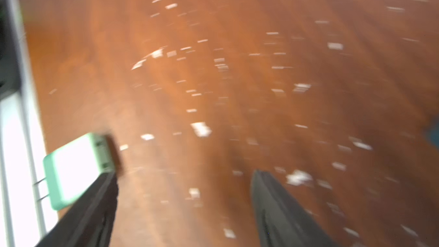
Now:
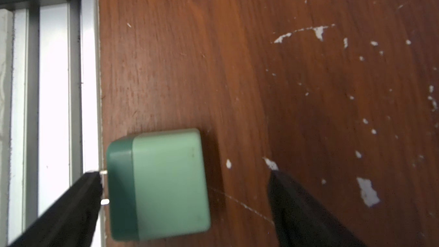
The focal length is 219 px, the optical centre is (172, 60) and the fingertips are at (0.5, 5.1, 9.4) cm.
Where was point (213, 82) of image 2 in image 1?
[106, 104]
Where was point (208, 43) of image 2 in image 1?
[99, 83]
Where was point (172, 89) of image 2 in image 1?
[84, 117]
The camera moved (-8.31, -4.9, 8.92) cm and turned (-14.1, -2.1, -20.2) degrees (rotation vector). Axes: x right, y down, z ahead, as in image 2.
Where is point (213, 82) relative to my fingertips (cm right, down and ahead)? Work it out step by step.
Same point in image 1: (106, 104)
Lens distortion: small
Corrected for the turn = (106, 104) rotated by (14.1, 2.1, 20.2) degrees = (113, 27)
Disparity in x = 113 - 213 = -100 px
Pixels from centre = 113 - 172 = -59 px
Depth = (focal length * move right - pixels from centre * move ahead) / disparity = (219 * (-8.31) - (-59) * 8.92) / (-100) = (-1819.89 - (-526.28)) / (-100) = -1293.61 / (-100) = 12.9 cm
Right of the camera = (x - centre x) * depth / focal length = (213 - 172) * 12.9 / 219 = 2.4 cm
Down from the camera = (y - centre y) * depth / focal length = (82 - 60) * 12.9 / 219 = 1.3 cm
From the fingertips = (right, down, depth) - fingertips = (2.4, 1.3, 12.9) - (0.5, 5.1, 9.4) = (1.9, -3.8, 3.5) cm
Would the fingertips close on that exact spot? no
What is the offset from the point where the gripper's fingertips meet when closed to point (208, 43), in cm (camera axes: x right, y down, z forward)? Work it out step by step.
Same point in image 1: (99, 83)
Lens distortion: small
Corrected for the turn = (99, 83) rotated by (14.1, 2.1, 20.2) degrees = (112, 4)
Disparity in x = 112 - 208 = -96 px
Pixels from centre = 112 - 172 = -60 px
Depth = (focal length * move right - pixels from centre * move ahead) / disparity = (219 * (-8.31) - (-60) * 8.92) / (-96) = (-1819.89 - (-535.2)) / (-96) = -1284.69 / (-96) = 13.4 cm
Right of the camera = (x - centre x) * depth / focal length = (208 - 172) * 13.4 / 219 = 2.2 cm
Down from the camera = (y - centre y) * depth / focal length = (43 - 60) * 13.4 / 219 = -1.0 cm
From the fingertips = (right, down, depth) - fingertips = (2.2, -1.0, 13.4) - (0.5, 5.1, 9.4) = (1.7, -6.1, 4.0) cm
Would the fingertips close on that exact spot? no
